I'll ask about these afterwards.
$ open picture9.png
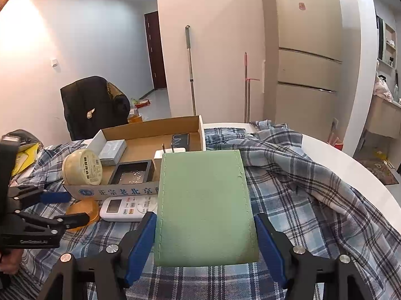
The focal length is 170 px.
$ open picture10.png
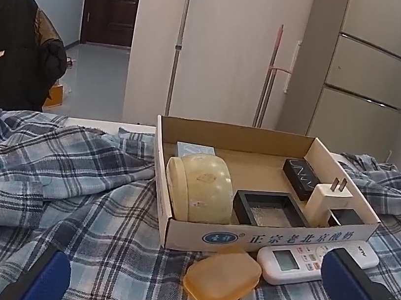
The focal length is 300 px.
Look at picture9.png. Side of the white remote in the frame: left.
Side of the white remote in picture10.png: right.
